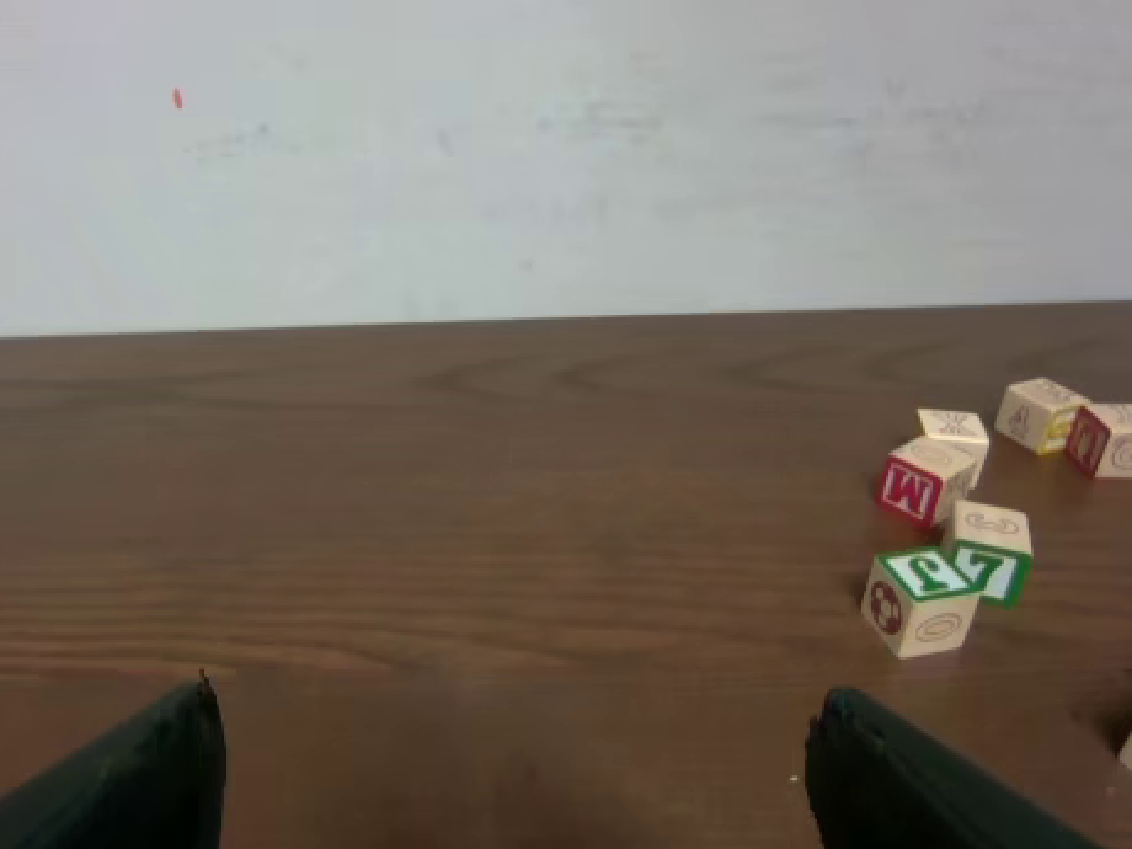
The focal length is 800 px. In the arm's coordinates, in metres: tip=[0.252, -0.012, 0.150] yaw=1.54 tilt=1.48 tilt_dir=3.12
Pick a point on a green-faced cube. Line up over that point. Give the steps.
Green-faced cube: pixel (931, 599)
Going straight down, the gripper lands: below the picture
Offset right in the picture ≈ 0.156 m
Offset up in the picture ≈ 0.165 m
Picture right, in the arm's axes = (cos(yaw), sin(yaw)) = (cos(1.54), sin(1.54)) = (0.031, 1.000)
Picture up, in the arm's axes = (-sin(yaw), cos(yaw)) = (-1.000, 0.031)
Move = offset right × picture right + offset up × picture up = 0.156 × (0.031, 1.000) + 0.165 × (-1.000, 0.031) = (-0.160, 0.161) m
Target = tip + move = (0.252, -0.012) + (-0.160, 0.161) = (0.092, 0.149) m
Distance to move = √((-0.160)² + 0.161²) = 0.227 m
Lined up before the move (within 0.02 m)? 0.227 ≥ 0.02, so no
